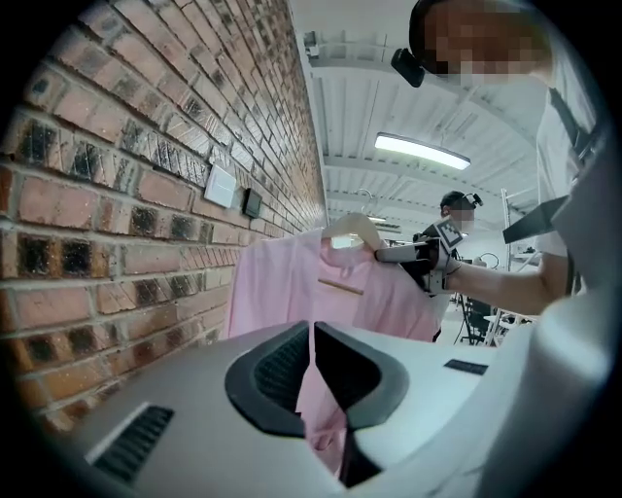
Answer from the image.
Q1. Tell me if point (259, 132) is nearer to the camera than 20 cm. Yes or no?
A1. no

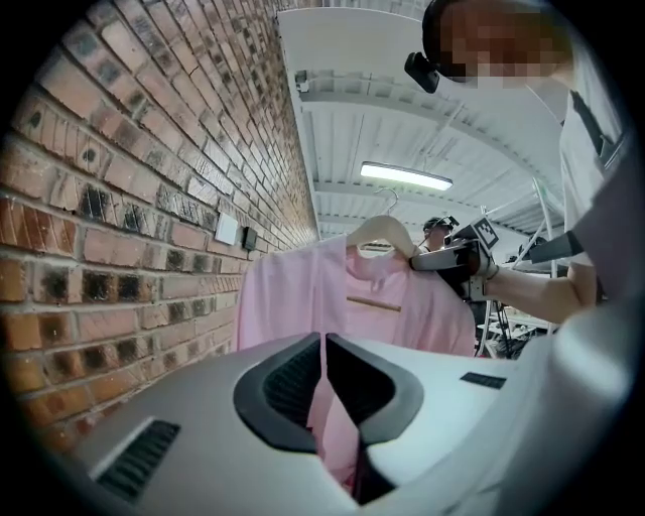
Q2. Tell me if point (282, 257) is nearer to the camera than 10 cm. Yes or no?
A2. no

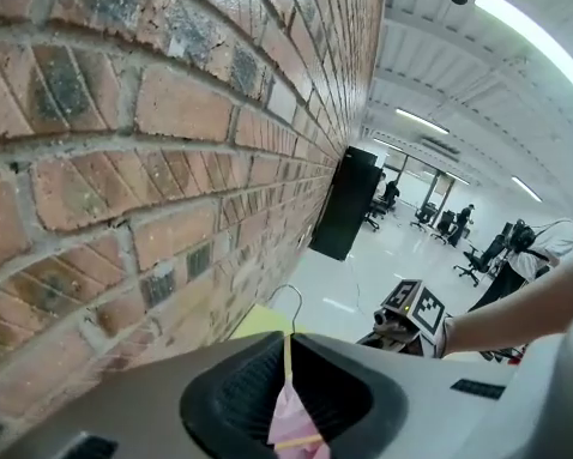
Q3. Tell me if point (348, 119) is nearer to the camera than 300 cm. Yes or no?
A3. yes

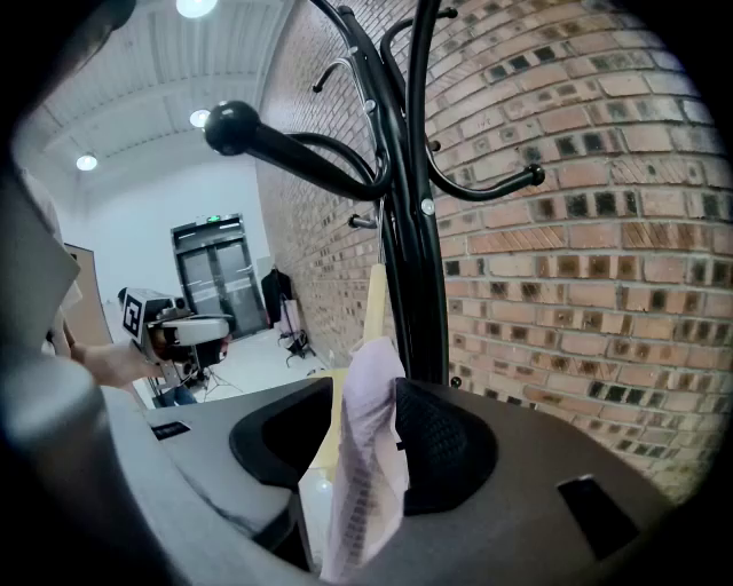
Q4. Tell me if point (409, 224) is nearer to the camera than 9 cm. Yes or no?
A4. no

